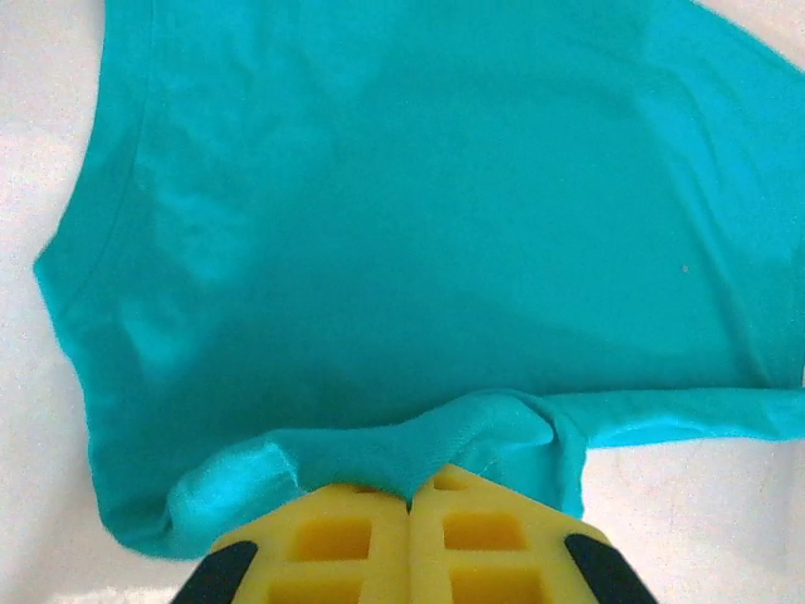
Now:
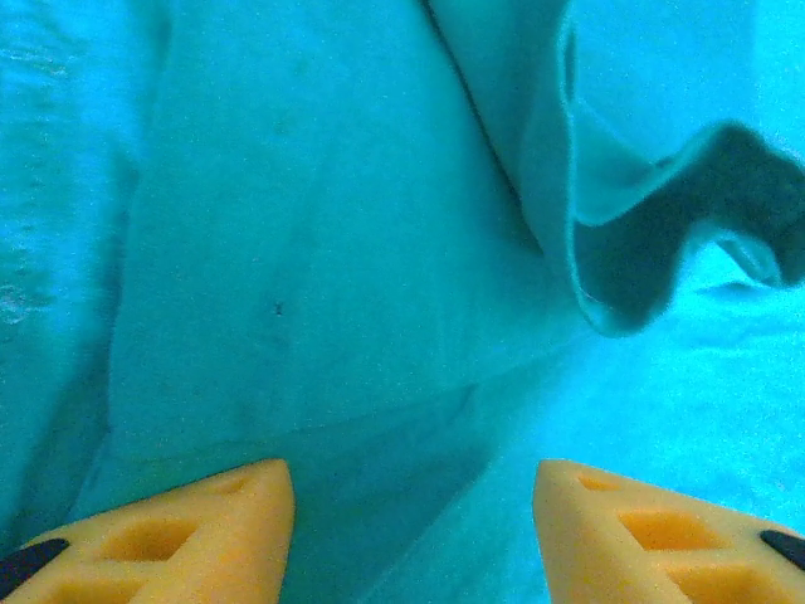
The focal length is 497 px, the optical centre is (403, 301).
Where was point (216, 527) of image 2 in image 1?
on the gripper
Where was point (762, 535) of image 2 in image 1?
on the gripper
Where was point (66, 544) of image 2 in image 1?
on the gripper
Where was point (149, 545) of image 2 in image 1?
on the gripper
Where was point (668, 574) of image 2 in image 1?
on the gripper
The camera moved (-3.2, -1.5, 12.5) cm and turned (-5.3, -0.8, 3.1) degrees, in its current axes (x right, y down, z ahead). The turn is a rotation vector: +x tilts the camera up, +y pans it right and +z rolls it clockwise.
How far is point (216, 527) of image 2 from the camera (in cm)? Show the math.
Match in image 1: it moves with the camera, so can't triangulate
Depth ≈ 6.8 cm
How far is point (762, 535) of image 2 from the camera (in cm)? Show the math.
Match in image 1: it moves with the camera, so can't triangulate
Depth ≈ 6.3 cm
